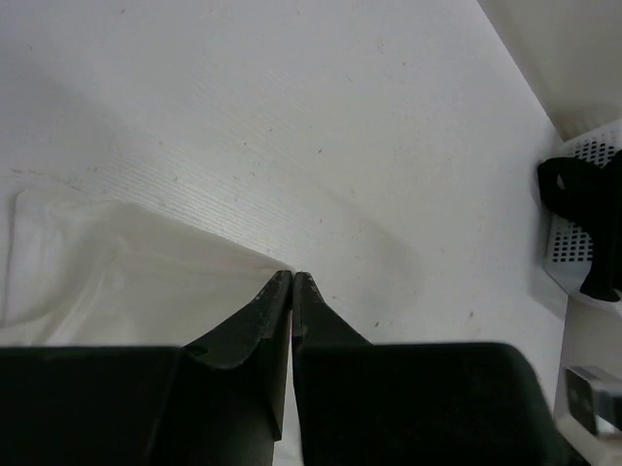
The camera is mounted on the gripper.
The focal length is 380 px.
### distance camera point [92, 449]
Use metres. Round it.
about 0.03 m

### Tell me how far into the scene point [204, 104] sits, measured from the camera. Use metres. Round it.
about 0.28 m

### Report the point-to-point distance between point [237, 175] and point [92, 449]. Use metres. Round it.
about 0.28 m

